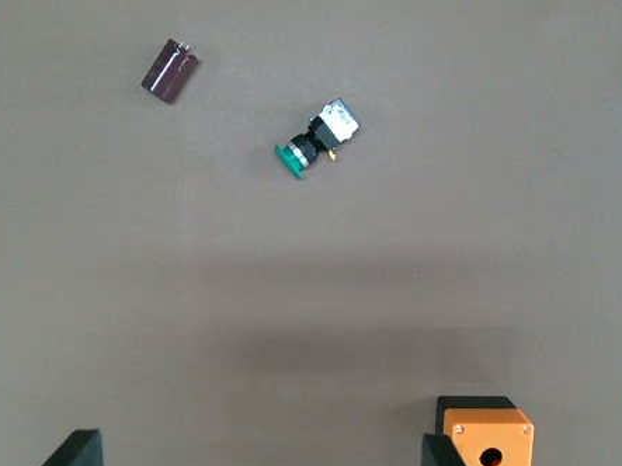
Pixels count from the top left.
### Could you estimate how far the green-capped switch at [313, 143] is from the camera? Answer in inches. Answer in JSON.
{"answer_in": 20.2}

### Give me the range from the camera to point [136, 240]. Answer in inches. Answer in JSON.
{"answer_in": 21.4}

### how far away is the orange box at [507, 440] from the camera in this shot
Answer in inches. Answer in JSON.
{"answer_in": 20.1}

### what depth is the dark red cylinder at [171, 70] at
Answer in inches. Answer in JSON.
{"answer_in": 19.7}

